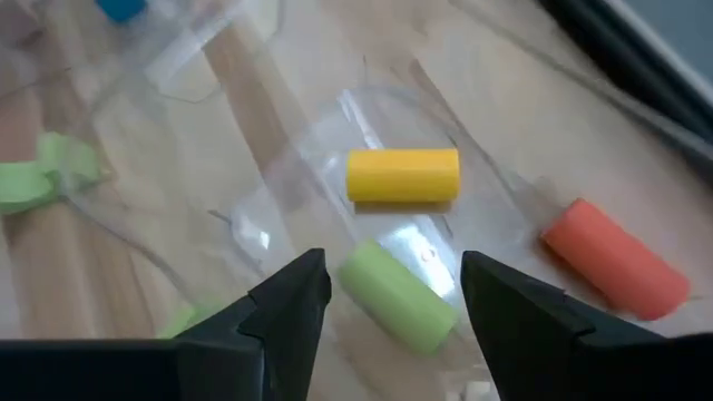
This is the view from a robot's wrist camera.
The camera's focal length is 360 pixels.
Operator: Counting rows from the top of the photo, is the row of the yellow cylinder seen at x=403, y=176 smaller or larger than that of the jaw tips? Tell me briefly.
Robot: The row number is smaller for the yellow cylinder seen at x=403, y=176.
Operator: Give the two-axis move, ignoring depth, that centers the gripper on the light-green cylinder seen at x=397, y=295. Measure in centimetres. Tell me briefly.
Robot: 0.8 cm right and 6.1 cm down should do it.
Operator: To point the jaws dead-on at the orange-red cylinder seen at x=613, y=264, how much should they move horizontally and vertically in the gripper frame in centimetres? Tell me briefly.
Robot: Move 11.6 cm right and 3.6 cm down.
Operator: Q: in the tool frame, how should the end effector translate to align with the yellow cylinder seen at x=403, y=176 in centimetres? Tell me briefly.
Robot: Jog 1.2 cm right and 0.0 cm up.
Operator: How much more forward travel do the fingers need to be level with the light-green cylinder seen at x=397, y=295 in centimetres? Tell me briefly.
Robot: Around 7.1 cm forward.
